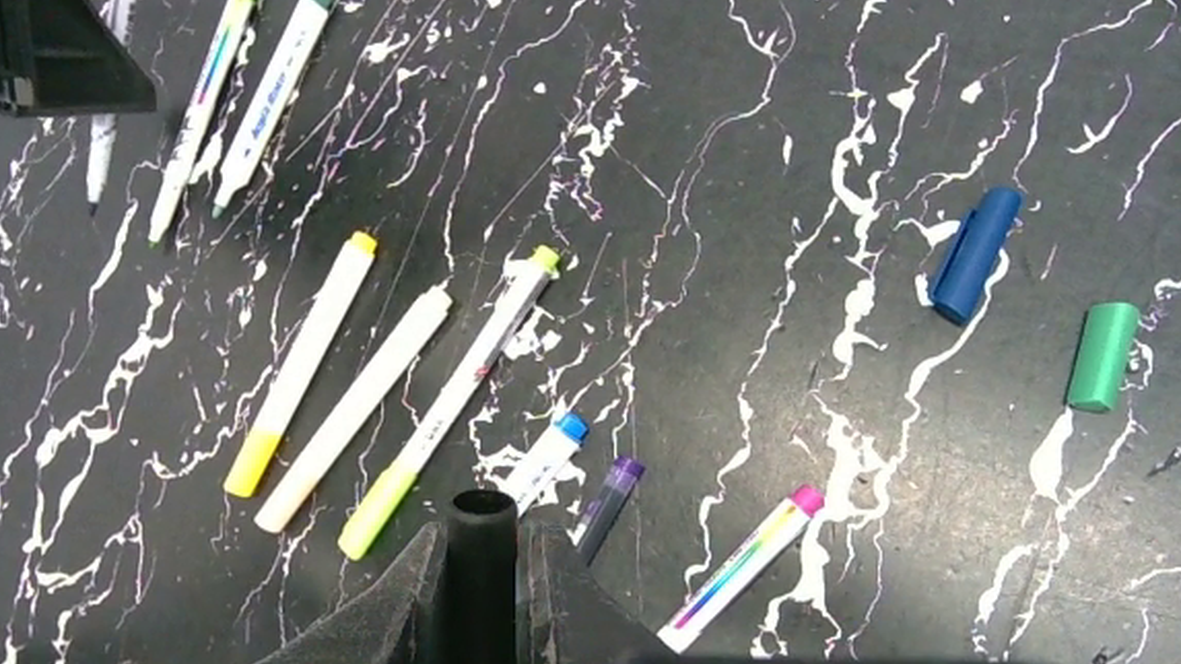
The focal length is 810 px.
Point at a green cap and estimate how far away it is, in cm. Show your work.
Pixel: (1111, 324)
Endpoints: (1089, 412), (1116, 304)
Apparent span = sqrt((1116 - 1089)^2 + (412 - 304)^2) = 111 px
Physical span: about 3.2 cm
Depth = focal length * physical span / apparent span = 810 * 3.2 / 111 = 23.4 cm
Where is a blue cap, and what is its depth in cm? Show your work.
Pixel: (969, 262)
Endpoints: (946, 317), (1001, 188)
Apparent span = sqrt((1001 - 946)^2 + (317 - 188)^2) = 140 px
Physical span: about 4.2 cm
Depth = focal length * physical span / apparent span = 810 * 4.2 / 140 = 24.3 cm
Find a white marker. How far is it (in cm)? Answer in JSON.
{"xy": [310, 17], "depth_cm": 35.8}
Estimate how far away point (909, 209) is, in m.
0.266
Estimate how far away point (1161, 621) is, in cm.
22.8
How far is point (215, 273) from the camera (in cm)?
37.2
